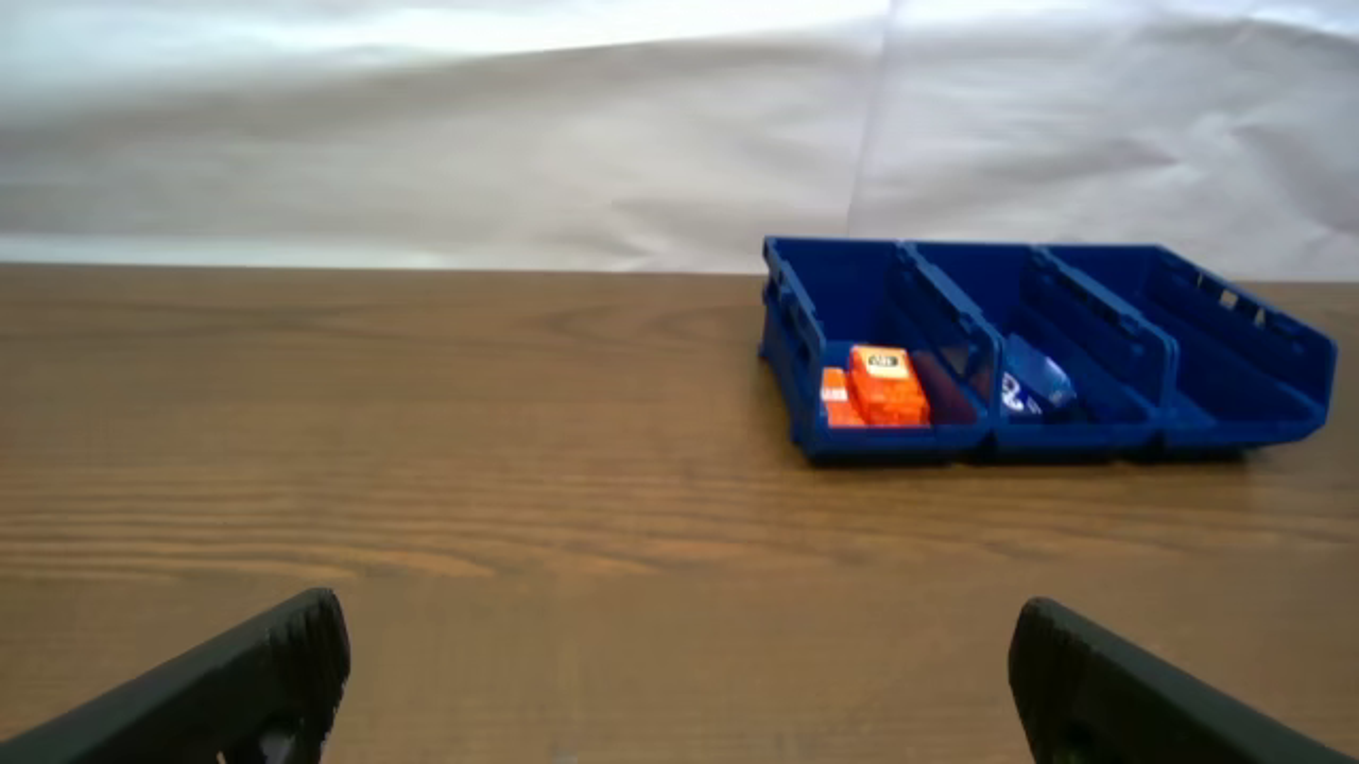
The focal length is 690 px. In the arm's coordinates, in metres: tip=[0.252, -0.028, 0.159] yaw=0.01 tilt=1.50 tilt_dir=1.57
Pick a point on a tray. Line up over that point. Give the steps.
Tray: pixel (890, 440)
Spot straight below the gripper: below the image
Offset right in the image: about 0.115 m
Offset up in the image: about 0.247 m
Image right, in the arm's axes = (cos(yaw), sin(yaw)) = (cos(0.01), sin(0.01)) = (1.000, 0.010)
Image up, in the arm's axes = (-sin(yaw), cos(yaw)) = (-0.010, 1.000)
Move = offset right * image right + offset up * image up = 0.115 * (1.000, 0.010) + 0.247 * (-0.010, 1.000) = (0.113, 0.248) m
New position = tip + move = (0.252, -0.028) + (0.113, 0.248) = (0.365, 0.220) m
Distance to move = sqrt(0.113^2 + 0.248^2) = 0.273 m
Lined up before moving (within 0.02 m)? 0.273 >= 0.02, so no
